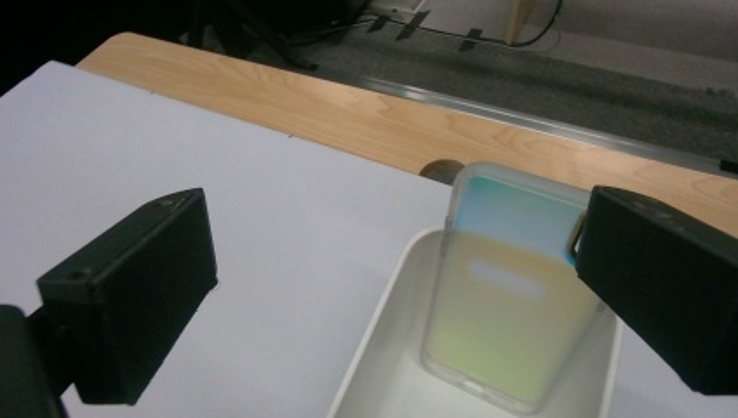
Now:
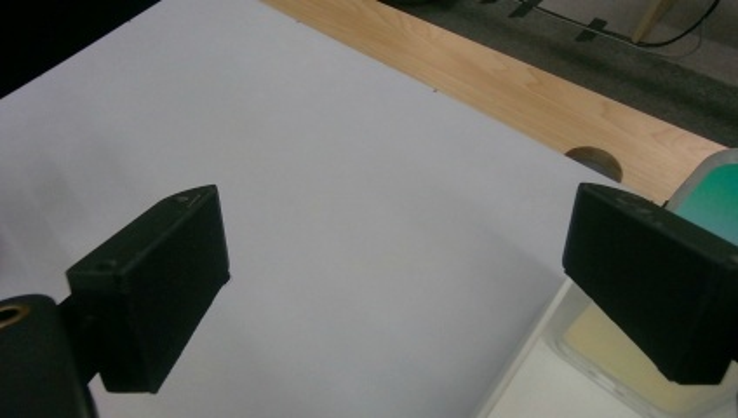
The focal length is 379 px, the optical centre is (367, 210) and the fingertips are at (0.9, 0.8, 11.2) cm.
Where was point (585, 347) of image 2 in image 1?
[452, 360]
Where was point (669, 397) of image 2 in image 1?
[527, 388]
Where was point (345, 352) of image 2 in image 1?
out of view
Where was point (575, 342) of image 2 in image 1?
[441, 357]
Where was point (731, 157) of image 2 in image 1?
[480, 170]
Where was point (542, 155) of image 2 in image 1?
[394, 178]
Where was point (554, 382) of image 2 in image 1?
[428, 400]
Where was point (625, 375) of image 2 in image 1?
[488, 377]
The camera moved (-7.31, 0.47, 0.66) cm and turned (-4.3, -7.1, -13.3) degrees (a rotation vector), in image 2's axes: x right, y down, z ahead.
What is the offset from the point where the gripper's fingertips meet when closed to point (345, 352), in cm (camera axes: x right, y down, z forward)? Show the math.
In image 1: out of view, so can't triangulate
Depth by eye ≈ 25.2 cm
Right of the camera = (x - centre x) · depth / focal length = (345 - 367) · 25.2 / 379 = -1.5 cm
Down from the camera = (y - centre y) · depth / focal length = (352 - 210) · 25.2 / 379 = 9.4 cm
From the fingertips = (right, down, depth) - fingertips = (-1.5, 9.4, 25.2) - (0.9, 0.8, 11.2) = (-2.4, 8.6, 14.0) cm
Is that point where the fingertips would close? no
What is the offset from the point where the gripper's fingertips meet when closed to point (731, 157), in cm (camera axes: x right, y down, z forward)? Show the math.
In image 1: (480, 170)
Lens distortion: small
With the camera's turn undone = (480, 170) rotated by (4.3, 7.1, 13.3) degrees = (544, 173)
Shift in x = 544 - 731 = -187 px
Pixels from centre = 544 - 367 = 177 px
Depth = (focal length · move right - pixels from centre · move ahead) / shift = (379 · (-7.31) - 177 · 0.66) / (-187) = (-2770.49 - 116.82) / (-187) = -2887.31 / (-187) = 15.4 cm
Right of the camera = (x - centre x) · depth / focal length = (731 - 367) · 15.4 / 379 = 14.8 cm
Down from the camera = (y - centre y) · depth / focal length = (157 - 210) · 15.4 / 379 = -2.2 cm
From the fingertips = (right, down, depth) - fingertips = (14.8, -2.2, 15.4) - (0.9, 0.8, 11.2) = (13.9, -3.0, 4.2) cm
Is that point where the fingertips would close? no
